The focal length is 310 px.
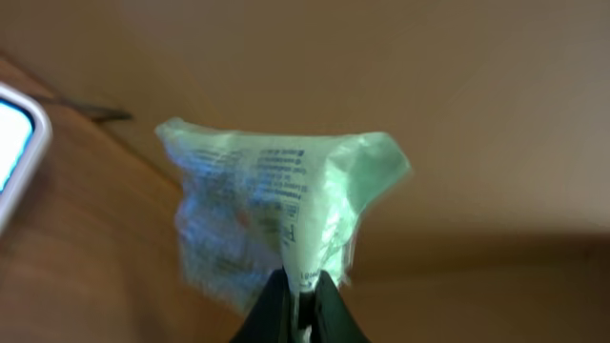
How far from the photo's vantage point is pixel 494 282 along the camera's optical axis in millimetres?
667

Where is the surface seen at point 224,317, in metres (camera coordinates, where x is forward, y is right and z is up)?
(0.505, -0.127, -0.242)

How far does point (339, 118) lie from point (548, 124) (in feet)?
0.738

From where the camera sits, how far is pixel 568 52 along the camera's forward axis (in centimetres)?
26.2

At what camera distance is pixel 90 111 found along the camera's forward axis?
1.168 ft

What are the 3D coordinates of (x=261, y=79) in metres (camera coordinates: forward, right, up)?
(0.303, -0.040, 0.089)

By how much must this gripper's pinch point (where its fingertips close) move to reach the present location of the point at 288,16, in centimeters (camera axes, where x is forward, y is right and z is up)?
(15.5, -1.1, 16.0)

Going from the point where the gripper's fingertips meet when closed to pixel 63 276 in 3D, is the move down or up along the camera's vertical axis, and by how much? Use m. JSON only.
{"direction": "down", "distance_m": 0.071}

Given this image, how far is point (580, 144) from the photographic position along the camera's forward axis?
1.164 ft

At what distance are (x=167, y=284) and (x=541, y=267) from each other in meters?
0.726

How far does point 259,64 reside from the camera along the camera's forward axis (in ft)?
0.947

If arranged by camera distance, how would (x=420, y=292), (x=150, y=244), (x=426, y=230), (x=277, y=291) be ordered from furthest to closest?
1. (x=420, y=292)
2. (x=426, y=230)
3. (x=150, y=244)
4. (x=277, y=291)

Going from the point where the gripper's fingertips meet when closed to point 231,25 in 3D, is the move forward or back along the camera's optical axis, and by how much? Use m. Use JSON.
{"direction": "forward", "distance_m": 0.164}

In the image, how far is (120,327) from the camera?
0.346 m

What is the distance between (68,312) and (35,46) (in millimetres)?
258

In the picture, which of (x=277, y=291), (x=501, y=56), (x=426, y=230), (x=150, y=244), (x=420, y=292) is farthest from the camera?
(x=420, y=292)

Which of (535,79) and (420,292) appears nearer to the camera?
(535,79)

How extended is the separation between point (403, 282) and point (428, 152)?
47.9 cm

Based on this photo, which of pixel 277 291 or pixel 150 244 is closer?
pixel 277 291

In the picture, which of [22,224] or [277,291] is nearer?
[277,291]

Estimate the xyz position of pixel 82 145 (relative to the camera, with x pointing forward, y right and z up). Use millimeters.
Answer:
(353, -253, 29)

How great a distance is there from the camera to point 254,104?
33.1 cm

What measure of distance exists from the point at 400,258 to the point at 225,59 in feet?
1.866

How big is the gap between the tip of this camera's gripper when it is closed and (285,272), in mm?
9

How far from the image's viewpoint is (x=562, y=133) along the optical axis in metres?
0.342

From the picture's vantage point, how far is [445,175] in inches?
16.40

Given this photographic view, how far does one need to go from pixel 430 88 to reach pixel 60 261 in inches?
15.94
